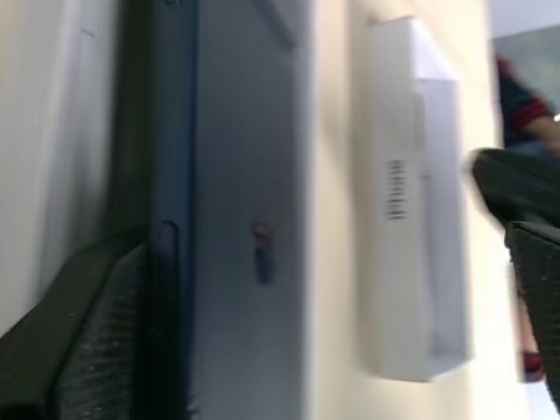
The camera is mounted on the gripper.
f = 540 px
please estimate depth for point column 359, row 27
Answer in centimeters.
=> 28.7 cm
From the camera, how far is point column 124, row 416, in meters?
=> 0.076 m
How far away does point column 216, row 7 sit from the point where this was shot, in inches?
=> 4.0 in
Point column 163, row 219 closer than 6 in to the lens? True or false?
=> true
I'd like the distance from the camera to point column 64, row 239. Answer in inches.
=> 4.1 in
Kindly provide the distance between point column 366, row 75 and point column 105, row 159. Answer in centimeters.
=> 20.4 cm
